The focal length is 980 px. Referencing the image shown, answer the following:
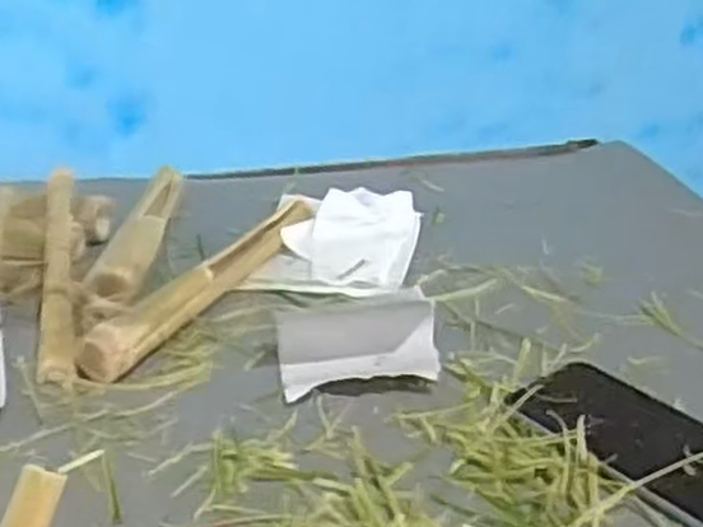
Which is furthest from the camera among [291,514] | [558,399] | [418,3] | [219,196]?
[418,3]

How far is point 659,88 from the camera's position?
1652mm

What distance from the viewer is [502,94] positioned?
1.515 meters

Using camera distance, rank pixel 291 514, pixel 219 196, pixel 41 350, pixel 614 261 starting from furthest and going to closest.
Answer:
1. pixel 219 196
2. pixel 614 261
3. pixel 41 350
4. pixel 291 514

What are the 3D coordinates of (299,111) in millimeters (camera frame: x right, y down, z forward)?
(-79, -232, 1492)

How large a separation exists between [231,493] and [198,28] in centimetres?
102.8

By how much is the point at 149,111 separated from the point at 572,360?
99.8cm

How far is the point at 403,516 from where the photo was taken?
507 millimetres

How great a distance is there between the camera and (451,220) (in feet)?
2.938

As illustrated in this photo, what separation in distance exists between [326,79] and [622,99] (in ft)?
1.636

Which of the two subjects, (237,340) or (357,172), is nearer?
(237,340)

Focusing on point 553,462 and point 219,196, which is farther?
point 219,196

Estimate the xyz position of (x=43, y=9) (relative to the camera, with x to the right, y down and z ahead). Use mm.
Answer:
(-432, -357, 1381)

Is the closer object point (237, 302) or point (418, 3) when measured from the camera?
point (237, 302)

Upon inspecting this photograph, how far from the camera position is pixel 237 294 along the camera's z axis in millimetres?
722

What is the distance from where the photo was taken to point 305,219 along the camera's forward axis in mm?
815

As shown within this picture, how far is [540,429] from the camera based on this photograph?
1.848 feet

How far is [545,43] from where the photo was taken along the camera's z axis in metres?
1.496

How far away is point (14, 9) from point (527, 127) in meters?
0.783

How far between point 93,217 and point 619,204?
443 mm

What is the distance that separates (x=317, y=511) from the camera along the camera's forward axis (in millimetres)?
509

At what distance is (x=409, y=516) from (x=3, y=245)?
0.405 metres

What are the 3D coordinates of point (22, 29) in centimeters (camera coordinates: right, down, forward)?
(-46.5, -33.0, 138.8)
